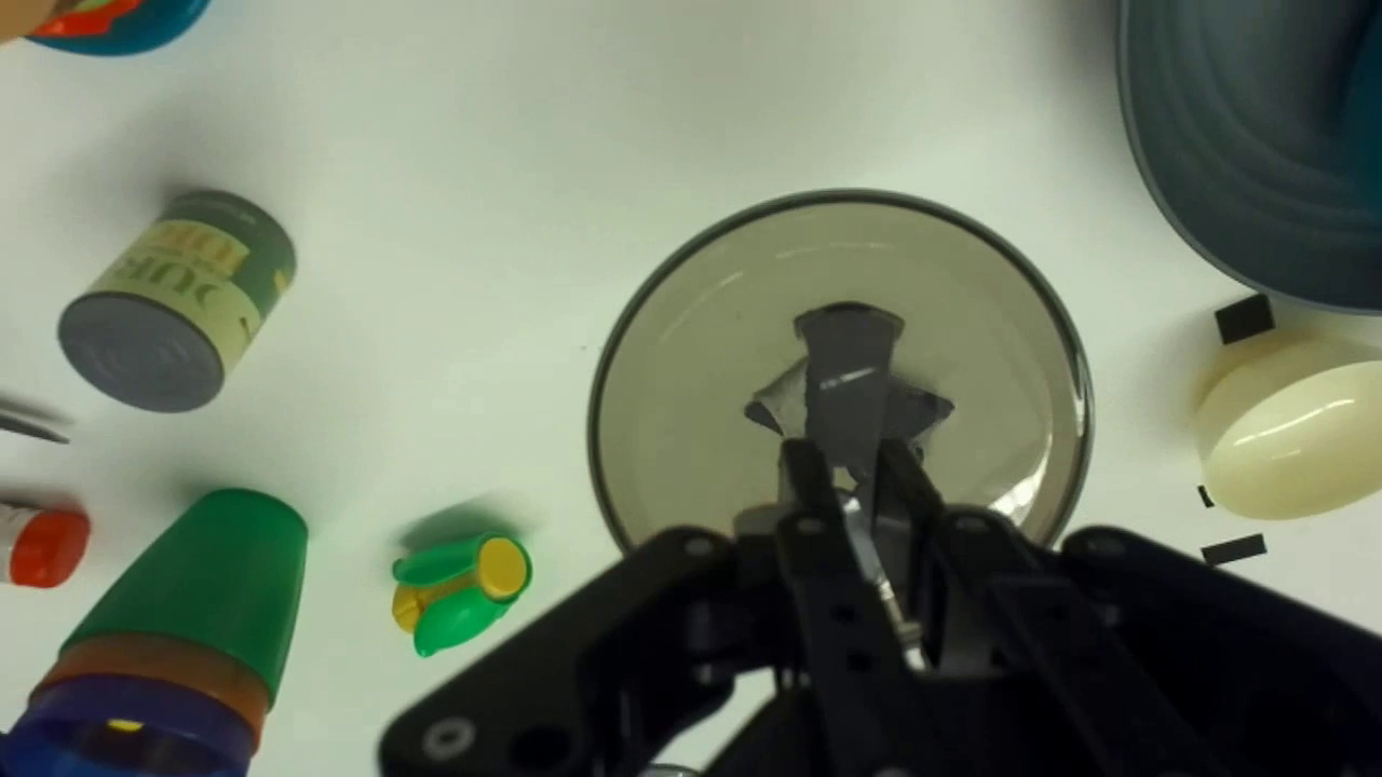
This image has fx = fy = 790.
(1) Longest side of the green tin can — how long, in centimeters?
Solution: 7.4 cm
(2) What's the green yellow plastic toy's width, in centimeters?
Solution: 4.4 cm
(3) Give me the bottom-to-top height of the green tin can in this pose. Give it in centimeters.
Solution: 6.7 cm
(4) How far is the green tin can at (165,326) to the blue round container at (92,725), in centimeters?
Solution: 13.8 cm
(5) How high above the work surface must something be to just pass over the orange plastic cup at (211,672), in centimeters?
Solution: 10.6 cm
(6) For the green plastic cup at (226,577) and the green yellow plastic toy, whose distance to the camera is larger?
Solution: The green yellow plastic toy
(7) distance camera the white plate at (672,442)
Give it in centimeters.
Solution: 17.9 cm
